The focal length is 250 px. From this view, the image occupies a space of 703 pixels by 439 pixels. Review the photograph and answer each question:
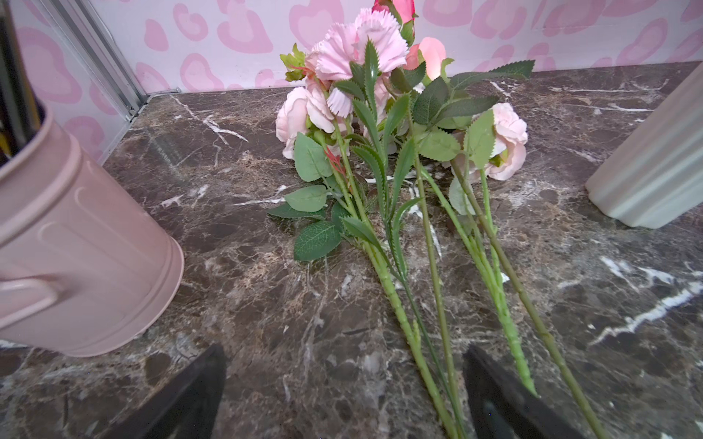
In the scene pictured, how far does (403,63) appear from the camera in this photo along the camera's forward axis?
7.88 inches

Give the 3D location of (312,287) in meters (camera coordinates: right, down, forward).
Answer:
(-0.023, 0.047, 0.181)

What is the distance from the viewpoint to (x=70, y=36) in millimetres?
299

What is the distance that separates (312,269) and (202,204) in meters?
0.13

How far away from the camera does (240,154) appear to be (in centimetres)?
27.1

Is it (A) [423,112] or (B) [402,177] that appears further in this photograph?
(A) [423,112]

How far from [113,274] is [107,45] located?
360 millimetres

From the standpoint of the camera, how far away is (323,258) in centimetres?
19.4

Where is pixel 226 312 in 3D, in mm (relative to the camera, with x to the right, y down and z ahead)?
(-82, 62, 172)

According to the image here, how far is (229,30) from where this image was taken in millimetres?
332

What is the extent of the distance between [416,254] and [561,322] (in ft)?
0.33

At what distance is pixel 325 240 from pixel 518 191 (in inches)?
7.25

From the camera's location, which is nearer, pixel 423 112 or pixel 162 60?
pixel 423 112

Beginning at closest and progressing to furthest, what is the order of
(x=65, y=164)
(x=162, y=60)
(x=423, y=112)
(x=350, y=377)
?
(x=65, y=164) < (x=350, y=377) < (x=423, y=112) < (x=162, y=60)

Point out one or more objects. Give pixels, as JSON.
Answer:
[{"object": "white vase", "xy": [654, 167]}]

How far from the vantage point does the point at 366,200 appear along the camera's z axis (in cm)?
21.9

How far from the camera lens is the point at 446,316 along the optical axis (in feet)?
0.54

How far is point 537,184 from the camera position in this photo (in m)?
0.23
